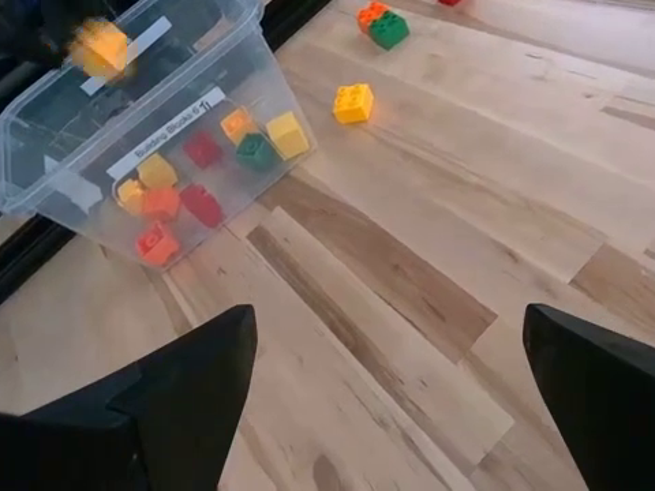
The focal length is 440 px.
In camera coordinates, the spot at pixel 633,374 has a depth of 2.7 inches.
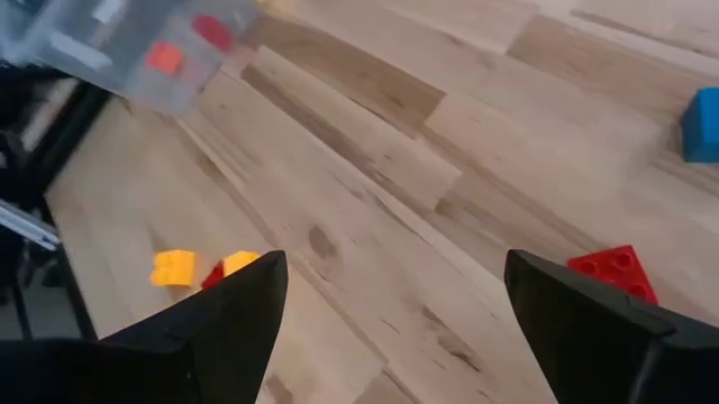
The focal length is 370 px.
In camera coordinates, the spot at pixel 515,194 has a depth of 9.3 inches.
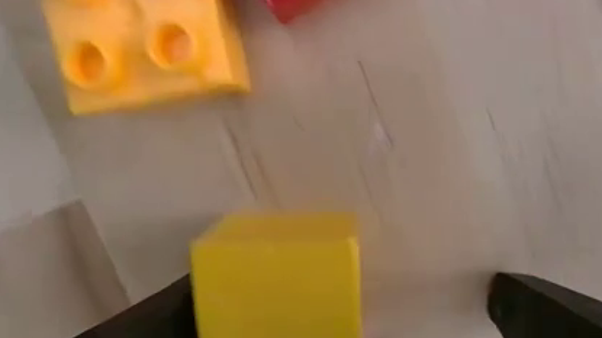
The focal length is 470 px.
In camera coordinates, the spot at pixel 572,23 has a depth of 3.9 inches.
